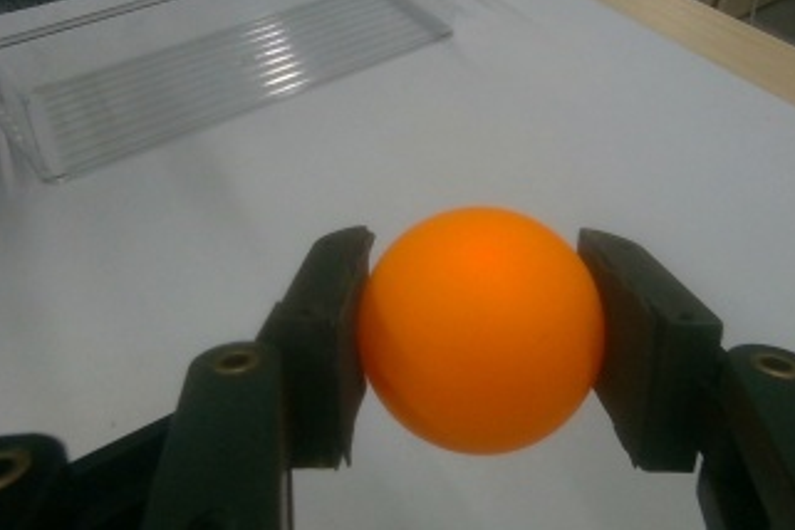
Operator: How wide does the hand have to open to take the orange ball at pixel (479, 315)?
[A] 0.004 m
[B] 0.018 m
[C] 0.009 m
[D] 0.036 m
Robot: D
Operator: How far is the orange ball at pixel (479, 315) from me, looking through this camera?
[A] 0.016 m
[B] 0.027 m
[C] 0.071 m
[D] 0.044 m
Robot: C
